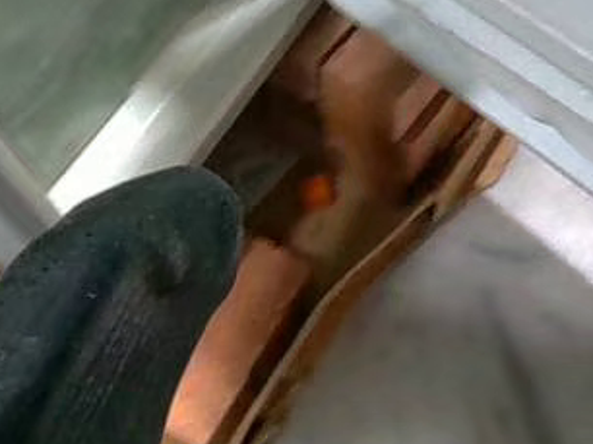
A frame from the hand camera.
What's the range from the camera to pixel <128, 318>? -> 0.076 meters
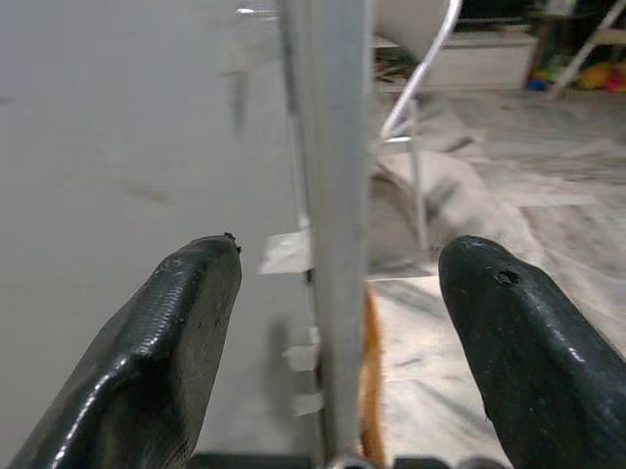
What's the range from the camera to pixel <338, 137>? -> 0.220 meters
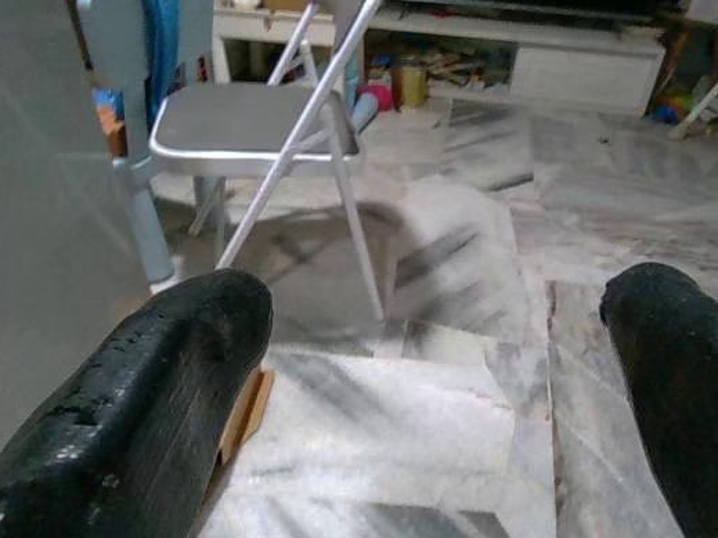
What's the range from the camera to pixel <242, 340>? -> 0.090 meters
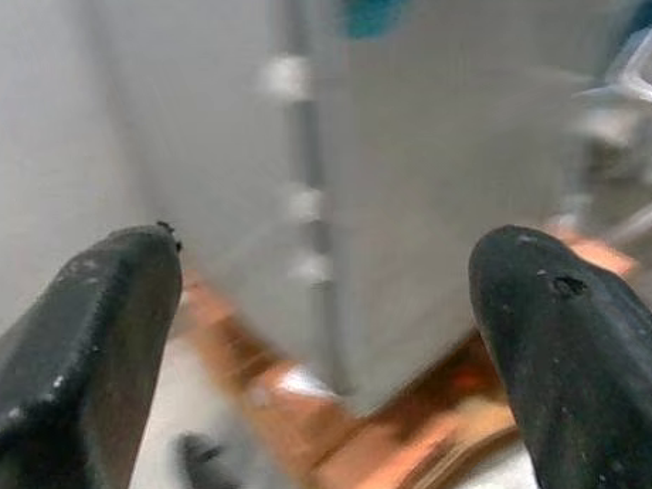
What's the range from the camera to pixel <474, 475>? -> 0.873 meters
